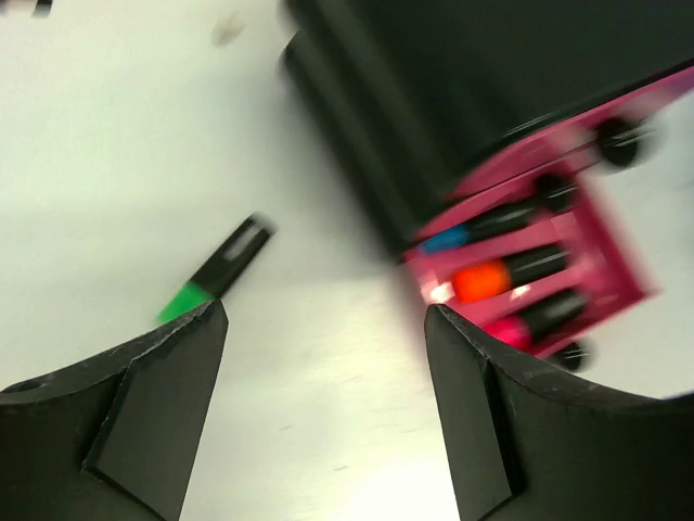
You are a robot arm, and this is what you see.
What's the actual width across the orange-capped highlighter in inches? A rough figure will do.
Answer:
Around 1 inch
What distance is the marker at (x=236, y=252) from the camera at in inches? A rough figure will do.
Answer:
Around 13 inches
So how far away from us is the orange-capped highlighter in this picture in inches? A rough figure will do.
Answer:
Around 13 inches
Estimate the real-world distance between the orange-capped highlighter at (x=488, y=279) and the marker at (x=236, y=252). Report lengths in inches. A rough figure will do.
Answer:
Around 8 inches
